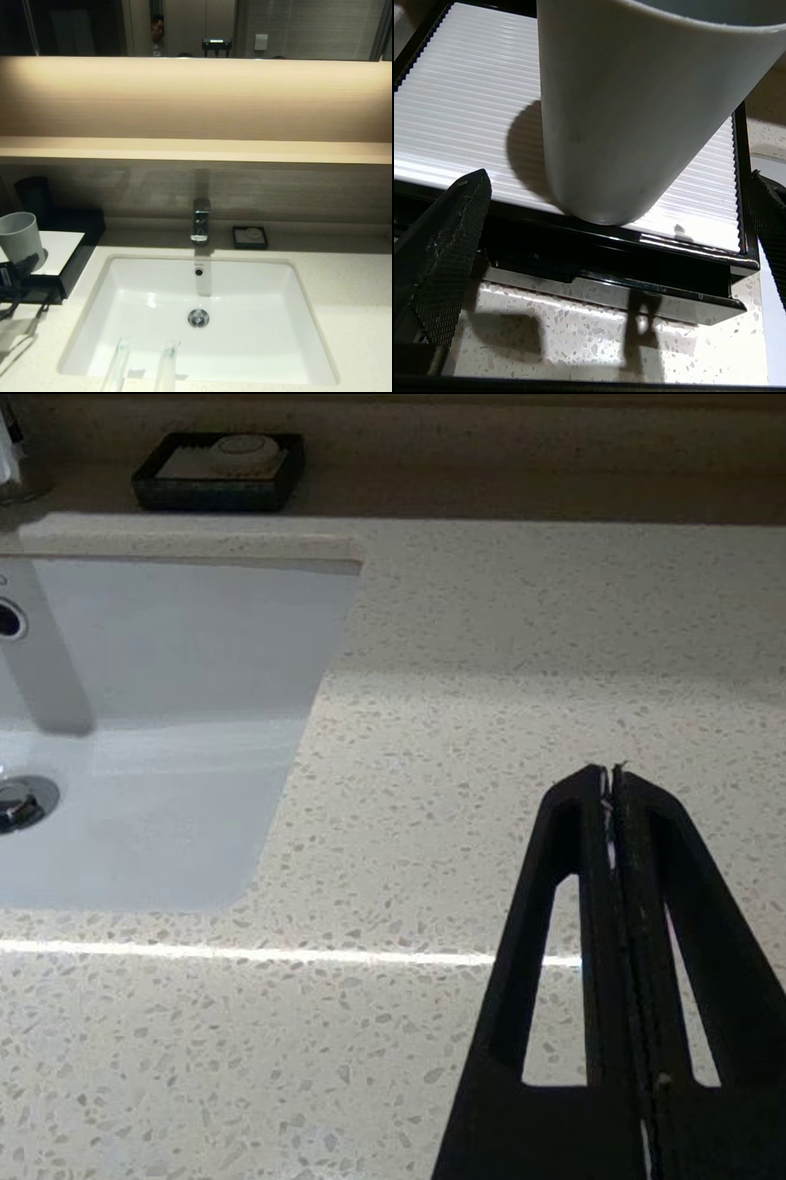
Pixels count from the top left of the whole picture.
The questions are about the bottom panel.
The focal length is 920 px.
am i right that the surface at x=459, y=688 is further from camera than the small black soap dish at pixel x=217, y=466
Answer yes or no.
no
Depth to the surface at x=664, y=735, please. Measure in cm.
about 38.3 cm
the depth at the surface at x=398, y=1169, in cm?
about 25.2 cm
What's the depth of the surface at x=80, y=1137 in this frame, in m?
about 0.275 m
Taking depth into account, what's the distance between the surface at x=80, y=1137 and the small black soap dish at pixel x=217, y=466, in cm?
about 44.5 cm
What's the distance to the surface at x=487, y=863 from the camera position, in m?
about 0.336 m
